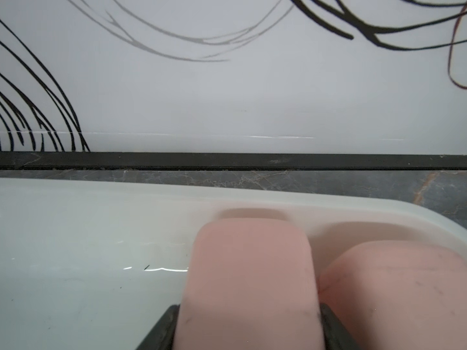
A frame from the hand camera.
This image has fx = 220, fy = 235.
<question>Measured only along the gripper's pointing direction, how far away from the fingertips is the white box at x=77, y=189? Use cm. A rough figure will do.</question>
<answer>approx. 4 centimeters</answer>
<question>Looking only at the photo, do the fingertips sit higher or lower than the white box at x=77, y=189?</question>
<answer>lower</answer>
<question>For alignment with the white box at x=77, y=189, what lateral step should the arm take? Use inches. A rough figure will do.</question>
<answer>left 4 inches</answer>
